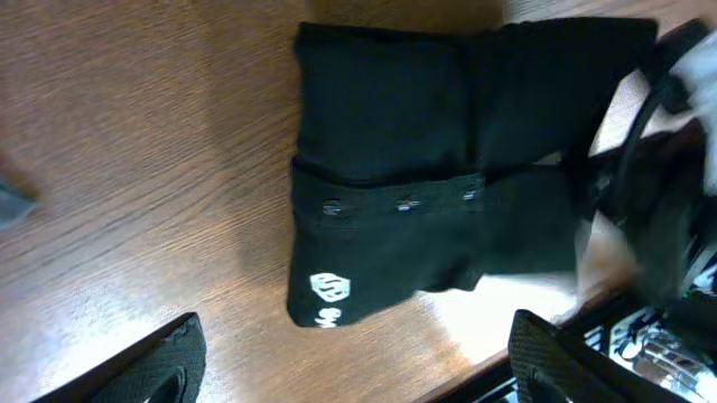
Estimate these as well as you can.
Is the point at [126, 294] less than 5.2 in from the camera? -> no
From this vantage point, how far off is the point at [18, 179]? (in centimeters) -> 19.0 cm
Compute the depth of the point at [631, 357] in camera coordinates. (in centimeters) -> 44.6 cm
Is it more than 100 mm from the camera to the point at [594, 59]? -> yes
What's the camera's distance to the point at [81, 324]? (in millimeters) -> 232 mm
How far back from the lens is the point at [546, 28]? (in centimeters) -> 19.2 cm
